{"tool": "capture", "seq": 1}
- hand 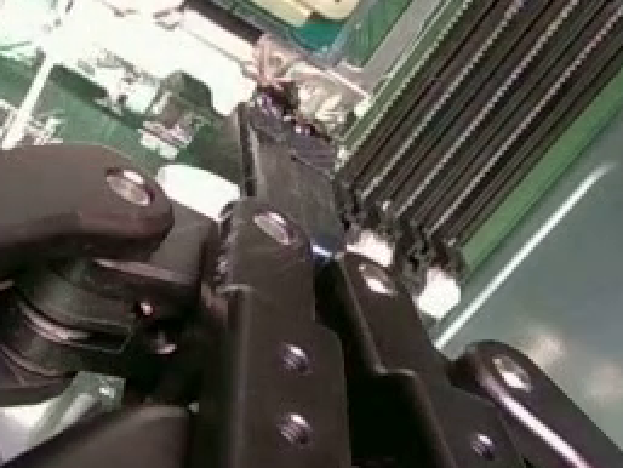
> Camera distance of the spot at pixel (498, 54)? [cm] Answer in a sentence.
It's about 21.9 cm away.
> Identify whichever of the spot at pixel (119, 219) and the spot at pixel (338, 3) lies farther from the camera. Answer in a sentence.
My answer is the spot at pixel (338, 3).
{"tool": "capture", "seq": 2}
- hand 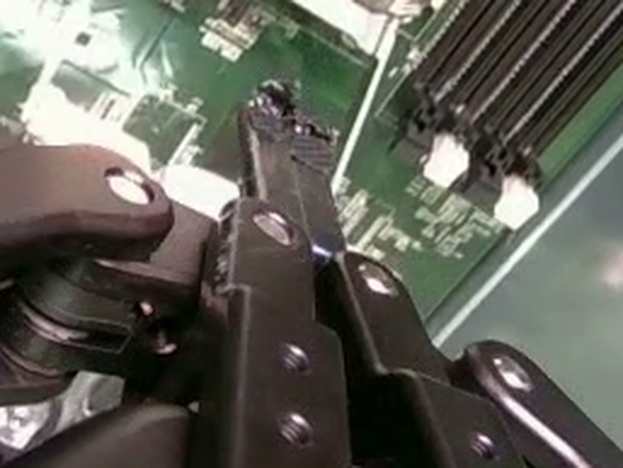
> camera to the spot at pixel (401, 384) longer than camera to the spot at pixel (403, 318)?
no
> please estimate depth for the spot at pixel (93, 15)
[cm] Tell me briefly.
Close to 20.6 cm.
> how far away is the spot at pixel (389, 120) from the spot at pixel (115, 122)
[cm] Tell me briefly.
Looks like 6.4 cm.
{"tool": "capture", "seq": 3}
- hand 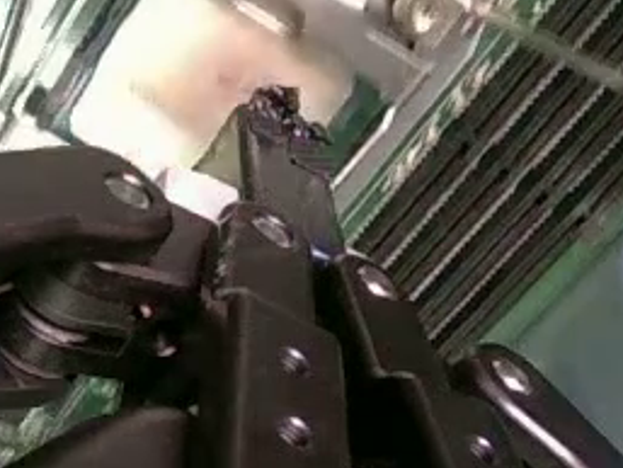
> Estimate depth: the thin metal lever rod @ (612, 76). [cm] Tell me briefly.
Estimated at 18.8 cm.
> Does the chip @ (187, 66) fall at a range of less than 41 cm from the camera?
yes
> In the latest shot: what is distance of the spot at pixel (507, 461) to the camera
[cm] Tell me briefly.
Approximately 9.9 cm.
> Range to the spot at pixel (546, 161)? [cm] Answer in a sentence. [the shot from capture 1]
The depth is 23.6 cm.
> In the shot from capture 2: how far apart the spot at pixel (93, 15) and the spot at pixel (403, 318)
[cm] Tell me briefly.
About 11.6 cm.
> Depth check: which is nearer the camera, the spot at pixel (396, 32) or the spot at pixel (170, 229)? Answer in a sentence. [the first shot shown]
The spot at pixel (170, 229) sits closer.
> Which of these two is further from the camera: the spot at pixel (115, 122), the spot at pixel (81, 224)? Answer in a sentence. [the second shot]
The spot at pixel (115, 122) is further.
